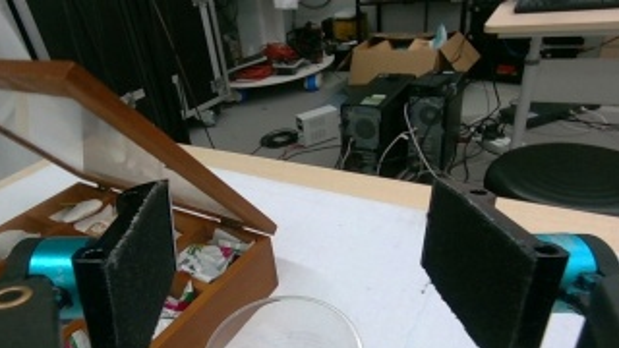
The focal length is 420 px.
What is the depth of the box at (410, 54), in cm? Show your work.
Physical span ≈ 68.5 cm
Edges: (350, 62), (471, 46)
Span in pixels = √((471 - 350)² + (62 - 46)²) = 122 px
Distance from the camera = focal length · physical span / span in pixels = 420 · 68.5 / 122 = 235.8 cm
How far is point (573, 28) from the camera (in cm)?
102.4
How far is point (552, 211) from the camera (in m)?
0.40
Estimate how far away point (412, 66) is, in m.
2.29
